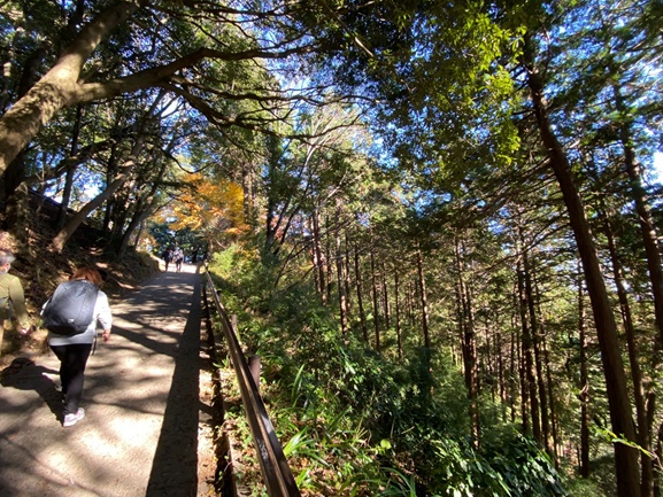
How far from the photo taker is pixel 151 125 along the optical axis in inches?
491

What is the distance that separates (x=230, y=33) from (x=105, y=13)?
13.9 feet

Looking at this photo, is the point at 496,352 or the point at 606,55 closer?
the point at 606,55

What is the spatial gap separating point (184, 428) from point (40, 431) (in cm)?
134

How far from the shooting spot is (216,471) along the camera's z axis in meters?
2.87

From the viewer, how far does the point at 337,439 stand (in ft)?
11.5

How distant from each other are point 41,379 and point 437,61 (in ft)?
21.8

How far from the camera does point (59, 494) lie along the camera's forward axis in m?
2.44

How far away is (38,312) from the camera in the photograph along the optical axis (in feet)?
20.2

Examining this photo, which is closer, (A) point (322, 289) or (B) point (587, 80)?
(B) point (587, 80)

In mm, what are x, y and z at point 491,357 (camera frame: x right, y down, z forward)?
(16087, 11018, 32369)

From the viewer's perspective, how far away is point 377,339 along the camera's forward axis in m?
24.0

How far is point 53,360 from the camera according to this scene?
16.1 ft

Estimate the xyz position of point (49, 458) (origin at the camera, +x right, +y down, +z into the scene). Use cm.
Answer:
(-250, 187, 281)

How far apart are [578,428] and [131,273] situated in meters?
28.0

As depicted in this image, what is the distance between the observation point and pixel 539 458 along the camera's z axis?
15.5 feet

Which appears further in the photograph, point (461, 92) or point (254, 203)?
point (254, 203)

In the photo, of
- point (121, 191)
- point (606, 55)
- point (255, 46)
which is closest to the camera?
point (606, 55)

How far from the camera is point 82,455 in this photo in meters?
2.91

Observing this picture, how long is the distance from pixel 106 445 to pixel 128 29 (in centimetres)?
896

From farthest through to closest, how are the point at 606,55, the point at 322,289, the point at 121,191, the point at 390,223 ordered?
the point at 322,289
the point at 121,191
the point at 390,223
the point at 606,55

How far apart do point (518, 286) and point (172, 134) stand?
17.1 m

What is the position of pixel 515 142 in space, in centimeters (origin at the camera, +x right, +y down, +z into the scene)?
(232, -134, 408)
